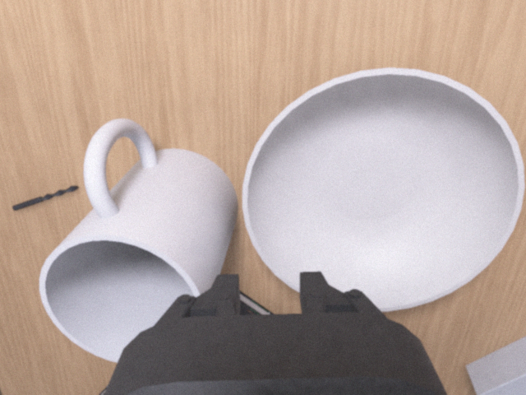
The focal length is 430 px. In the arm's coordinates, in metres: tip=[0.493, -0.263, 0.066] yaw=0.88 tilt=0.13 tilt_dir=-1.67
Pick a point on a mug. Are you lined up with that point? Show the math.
Mug: at (149, 216)
Spot straight below the gripper: (282, 191)
Error right in the image ≈ -0.060 m
Error up in the image ≈ 0.021 m (as if seen from straight overhead; perspective puts the point's pixel below the landing spot)
Image right, in the arm's axes = (cos(yaw), sin(yaw)) = (cos(0.88), sin(0.88)) = (0.637, 0.771)
Image up, in the arm's axes = (-sin(yaw), cos(yaw)) = (-0.771, 0.637)
Move = error right × image right + error up × image up = -0.060 × (0.637, 0.771) + 0.021 × (-0.771, 0.637) = (-0.054, -0.033) m
New position = tip + move = (0.493, -0.263) + (-0.054, -0.033) = (0.439, -0.296) m
Length of the move = √((-0.054)² + (-0.033)²) = 0.063 m
Lined up (within 0.02 m)? 0.063 ≥ 0.02, so no
